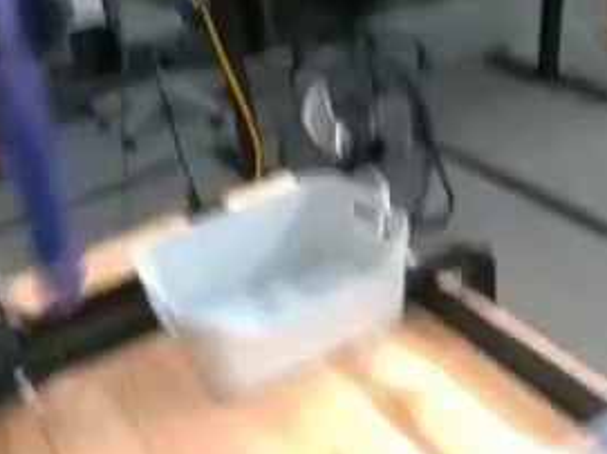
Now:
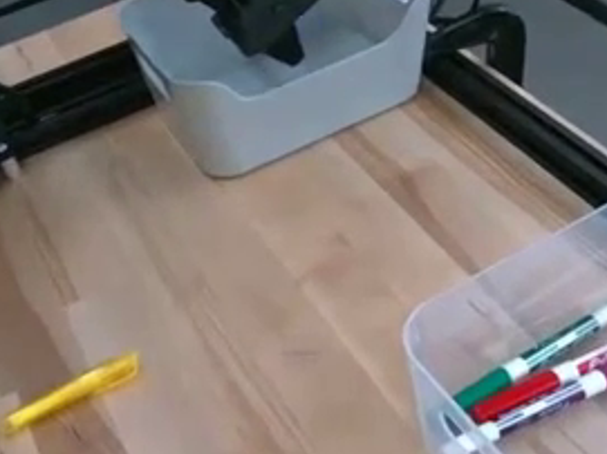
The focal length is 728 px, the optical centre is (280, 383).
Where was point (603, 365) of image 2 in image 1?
out of view
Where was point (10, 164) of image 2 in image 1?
[26, 388]
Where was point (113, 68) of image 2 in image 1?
[124, 298]
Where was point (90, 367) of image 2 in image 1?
out of view
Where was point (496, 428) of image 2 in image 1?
out of view
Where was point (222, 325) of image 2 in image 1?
out of view
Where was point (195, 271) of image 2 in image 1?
out of view
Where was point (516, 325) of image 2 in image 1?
out of view
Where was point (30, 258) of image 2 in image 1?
out of view
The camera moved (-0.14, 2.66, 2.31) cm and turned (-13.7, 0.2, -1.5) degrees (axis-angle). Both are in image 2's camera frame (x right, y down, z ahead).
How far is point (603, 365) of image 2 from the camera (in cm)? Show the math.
In image 1: out of view, so can't triangulate
Depth by eye: about 36.5 cm
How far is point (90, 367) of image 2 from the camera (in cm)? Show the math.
In image 1: out of view, so can't triangulate
Depth by eye: about 42.9 cm
